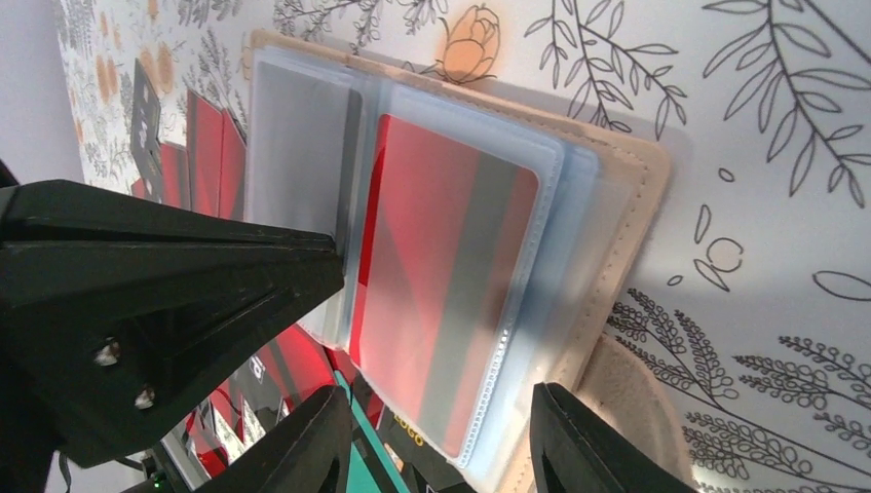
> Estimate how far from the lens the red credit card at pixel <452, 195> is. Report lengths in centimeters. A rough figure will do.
Roughly 11 cm.
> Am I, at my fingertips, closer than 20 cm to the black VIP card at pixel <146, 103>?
Nope.
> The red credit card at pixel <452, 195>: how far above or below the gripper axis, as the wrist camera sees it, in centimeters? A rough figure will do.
Up by 4 cm.
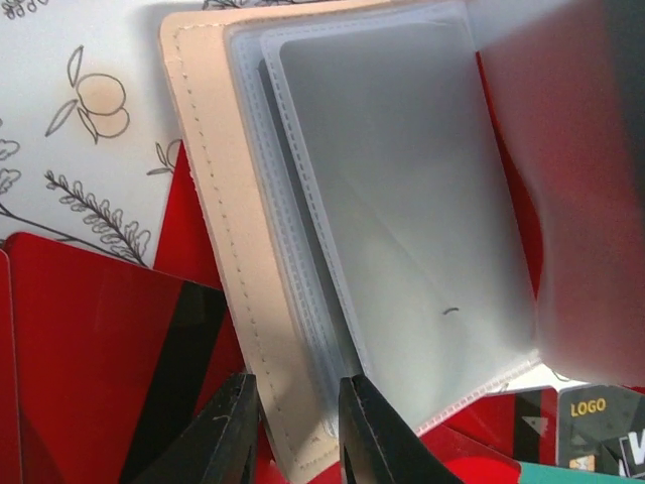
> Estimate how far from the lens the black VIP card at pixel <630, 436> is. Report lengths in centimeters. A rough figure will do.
Roughly 15 cm.
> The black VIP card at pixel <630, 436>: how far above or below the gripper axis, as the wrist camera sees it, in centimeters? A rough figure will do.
Down by 5 cm.
